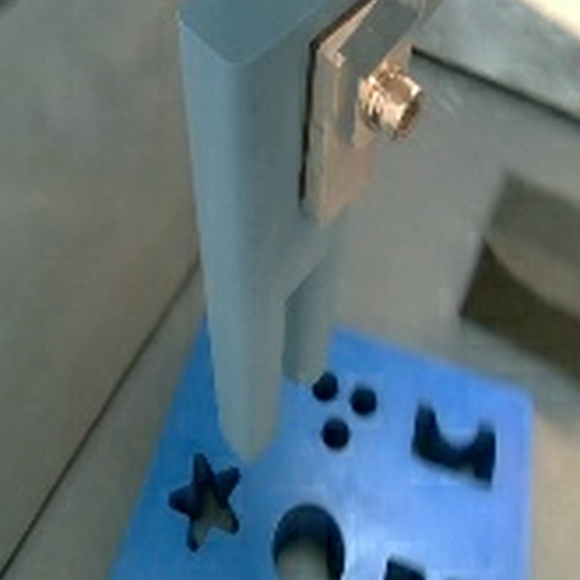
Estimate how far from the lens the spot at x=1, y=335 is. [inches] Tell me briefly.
Measured from the camera, the spot at x=1, y=335 is 14.5 inches away.

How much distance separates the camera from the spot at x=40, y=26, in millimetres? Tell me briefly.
Looking through the camera, the spot at x=40, y=26 is about 393 millimetres away.

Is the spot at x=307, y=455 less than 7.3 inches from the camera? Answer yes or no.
No.

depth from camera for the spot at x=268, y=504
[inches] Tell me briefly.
The distance from the camera to the spot at x=268, y=504 is 13.4 inches.

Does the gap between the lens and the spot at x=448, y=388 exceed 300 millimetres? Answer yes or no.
Yes.

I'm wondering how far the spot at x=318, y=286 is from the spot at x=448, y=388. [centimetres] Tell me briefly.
The estimated distance from the spot at x=318, y=286 to the spot at x=448, y=388 is 19.9 centimetres.

